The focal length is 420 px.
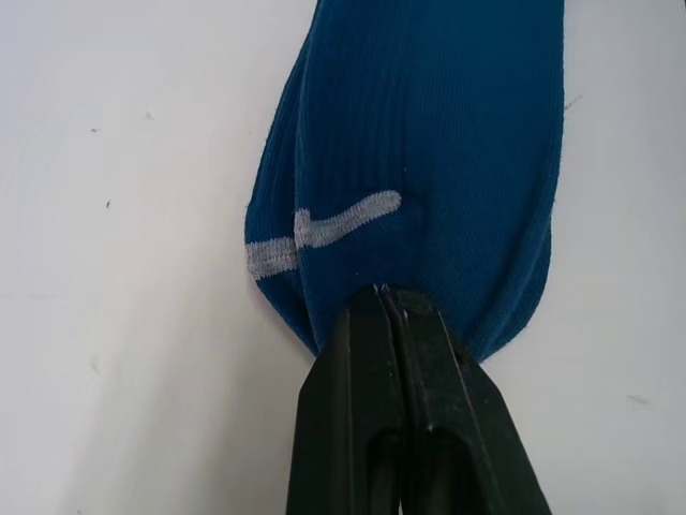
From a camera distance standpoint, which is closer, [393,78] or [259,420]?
[259,420]

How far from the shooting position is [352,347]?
2.68 inches

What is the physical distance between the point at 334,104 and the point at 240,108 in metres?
0.031

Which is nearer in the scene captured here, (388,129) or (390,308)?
(390,308)

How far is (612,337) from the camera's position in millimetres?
102

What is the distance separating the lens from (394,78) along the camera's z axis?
0.124m

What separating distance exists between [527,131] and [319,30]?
0.225 ft

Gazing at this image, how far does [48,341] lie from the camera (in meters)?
0.105

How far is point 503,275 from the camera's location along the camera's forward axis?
0.102 metres

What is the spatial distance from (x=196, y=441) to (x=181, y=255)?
4.6 centimetres

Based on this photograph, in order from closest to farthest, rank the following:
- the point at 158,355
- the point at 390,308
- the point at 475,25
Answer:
1. the point at 390,308
2. the point at 158,355
3. the point at 475,25

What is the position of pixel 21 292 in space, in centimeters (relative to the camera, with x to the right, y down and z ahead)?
(-8.4, 1.0, 11.1)

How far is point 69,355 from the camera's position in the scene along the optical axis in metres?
0.104

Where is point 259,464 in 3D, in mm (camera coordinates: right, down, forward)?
(-18, 46, 94)

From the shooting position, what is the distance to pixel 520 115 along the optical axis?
4.76 inches

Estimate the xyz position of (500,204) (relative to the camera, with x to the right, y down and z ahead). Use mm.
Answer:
(41, -13, 108)

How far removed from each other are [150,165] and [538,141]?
0.366 ft

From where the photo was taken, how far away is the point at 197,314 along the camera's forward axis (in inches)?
4.20

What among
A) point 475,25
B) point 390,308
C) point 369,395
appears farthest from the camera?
point 475,25

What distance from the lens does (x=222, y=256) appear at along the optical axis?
0.368 feet

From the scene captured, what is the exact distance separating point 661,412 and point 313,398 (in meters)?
0.086

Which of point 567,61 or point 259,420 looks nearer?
point 259,420

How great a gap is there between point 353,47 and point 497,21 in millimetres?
48
